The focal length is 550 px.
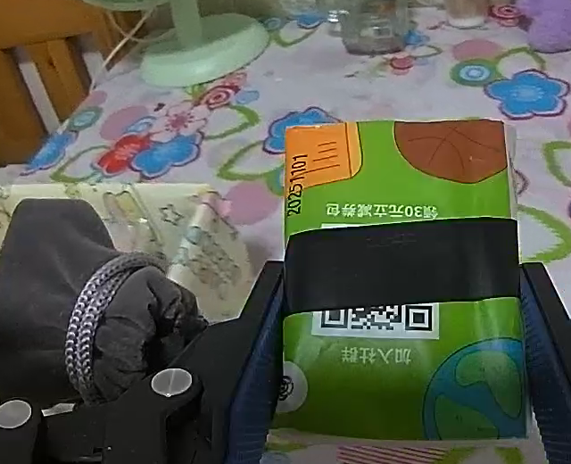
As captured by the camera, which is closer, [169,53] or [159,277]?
[159,277]

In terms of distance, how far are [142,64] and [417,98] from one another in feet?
1.196

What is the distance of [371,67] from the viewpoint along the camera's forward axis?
0.573m

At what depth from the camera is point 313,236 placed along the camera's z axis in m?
0.113

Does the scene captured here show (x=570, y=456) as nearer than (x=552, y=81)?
Yes

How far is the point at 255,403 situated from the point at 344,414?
0.71 inches

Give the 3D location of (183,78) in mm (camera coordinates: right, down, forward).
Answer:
(-126, -177, 633)

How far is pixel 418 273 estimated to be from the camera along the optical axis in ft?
0.338

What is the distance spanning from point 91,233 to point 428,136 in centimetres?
8.9

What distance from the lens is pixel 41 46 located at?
0.840m

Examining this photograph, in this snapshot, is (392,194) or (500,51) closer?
(392,194)

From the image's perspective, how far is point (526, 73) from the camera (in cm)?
50.3

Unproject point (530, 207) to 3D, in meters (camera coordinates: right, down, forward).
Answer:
(0.178, -0.015, 0.374)

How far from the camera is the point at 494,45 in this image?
0.557m

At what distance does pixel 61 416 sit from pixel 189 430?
0.024 m

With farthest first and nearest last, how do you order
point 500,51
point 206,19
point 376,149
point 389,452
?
point 206,19, point 500,51, point 389,452, point 376,149

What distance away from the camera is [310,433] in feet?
0.333

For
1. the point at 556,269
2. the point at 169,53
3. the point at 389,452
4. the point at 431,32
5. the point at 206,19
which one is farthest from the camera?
the point at 206,19

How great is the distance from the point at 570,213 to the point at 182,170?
0.338 metres

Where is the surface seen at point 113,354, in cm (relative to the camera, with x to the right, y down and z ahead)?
(-4.0, 2.9, 12.0)

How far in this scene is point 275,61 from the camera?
62.9cm

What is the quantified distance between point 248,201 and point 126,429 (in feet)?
1.251

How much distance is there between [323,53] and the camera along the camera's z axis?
2.031ft
